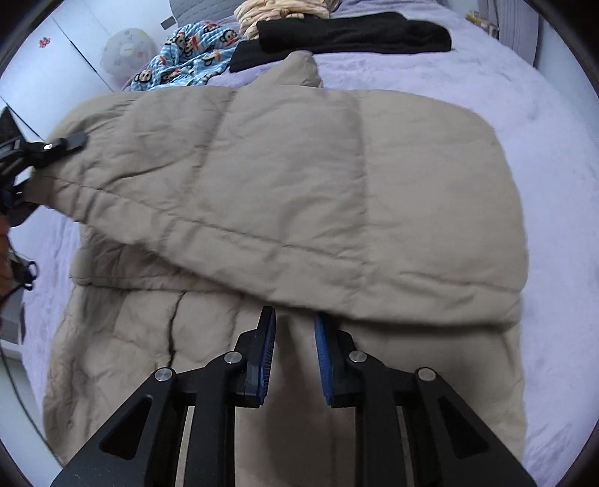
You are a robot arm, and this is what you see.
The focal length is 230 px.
Please compare pixel (223, 79) and pixel (260, 146) and say which is nearer to the camera. Tell me briefly. Answer: Pixel (260, 146) sits closer.
Length of the straight line joining pixel (223, 79) and pixel (157, 140)? Tell me briefly. Answer: ~0.334 metres
Say the depth of pixel (294, 267). Tell me briefly. Answer: It's about 0.112 metres away.
What's the length of the vector from pixel (260, 146) to pixel (294, 267)? Tell me briefly. Answer: 0.086 metres or so.
Please report the distance between the lens and pixel (157, 140). Tell me briefly. Answer: About 0.146 metres.
What depth would a depth sensor at the camera report for pixel (340, 393)? Tell me briefly. Answer: Its depth is about 0.065 metres.
